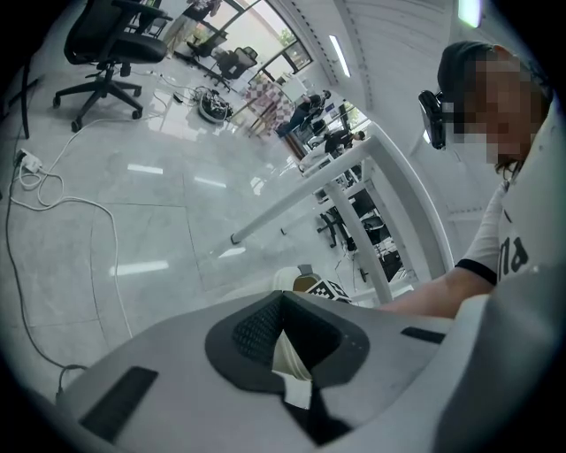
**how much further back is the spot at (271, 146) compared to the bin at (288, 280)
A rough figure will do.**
~203 centimetres.

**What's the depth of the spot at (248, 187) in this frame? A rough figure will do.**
~109 centimetres.

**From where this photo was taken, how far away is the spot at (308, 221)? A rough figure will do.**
~179 centimetres.

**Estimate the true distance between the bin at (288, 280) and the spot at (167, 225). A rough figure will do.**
~55 centimetres.

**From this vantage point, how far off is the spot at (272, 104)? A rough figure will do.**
~143 centimetres.

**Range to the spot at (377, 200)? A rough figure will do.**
~77 centimetres.

